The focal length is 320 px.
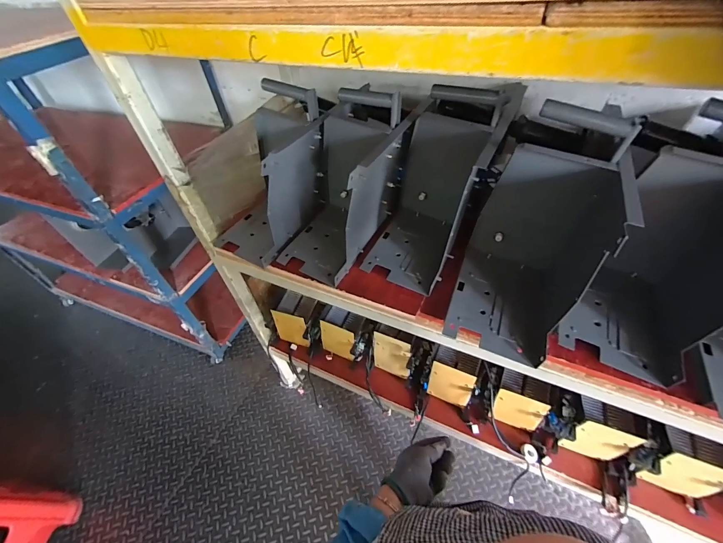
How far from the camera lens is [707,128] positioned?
67.3cm

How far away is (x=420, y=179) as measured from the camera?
80.8 cm

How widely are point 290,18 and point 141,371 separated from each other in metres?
1.973

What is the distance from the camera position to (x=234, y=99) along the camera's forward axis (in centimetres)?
128.0

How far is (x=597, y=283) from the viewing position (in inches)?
24.79

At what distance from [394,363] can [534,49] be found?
3.009ft

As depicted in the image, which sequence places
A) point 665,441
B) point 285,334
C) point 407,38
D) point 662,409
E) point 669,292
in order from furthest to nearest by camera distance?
point 285,334 → point 665,441 → point 669,292 → point 662,409 → point 407,38

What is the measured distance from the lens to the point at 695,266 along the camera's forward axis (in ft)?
1.909

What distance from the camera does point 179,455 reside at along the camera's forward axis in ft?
4.845

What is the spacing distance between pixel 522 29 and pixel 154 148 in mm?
668

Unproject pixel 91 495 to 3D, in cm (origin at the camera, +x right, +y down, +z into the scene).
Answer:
(-118.4, 98.3, 141.8)

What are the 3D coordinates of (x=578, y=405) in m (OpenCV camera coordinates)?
(0.559, 0.344, 0.832)

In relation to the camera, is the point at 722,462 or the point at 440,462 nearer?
the point at 440,462

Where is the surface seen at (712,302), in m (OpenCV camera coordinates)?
(0.615, 0.054, 0.566)

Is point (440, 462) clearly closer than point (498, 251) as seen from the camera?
Yes

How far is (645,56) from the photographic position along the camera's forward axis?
0.256 metres

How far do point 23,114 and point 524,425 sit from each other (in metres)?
1.541

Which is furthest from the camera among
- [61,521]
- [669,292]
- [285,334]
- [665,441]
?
[61,521]

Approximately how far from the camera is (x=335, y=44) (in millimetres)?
353

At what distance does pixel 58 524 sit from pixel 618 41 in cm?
214.7

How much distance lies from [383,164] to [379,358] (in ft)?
2.068

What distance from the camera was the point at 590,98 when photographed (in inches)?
30.18
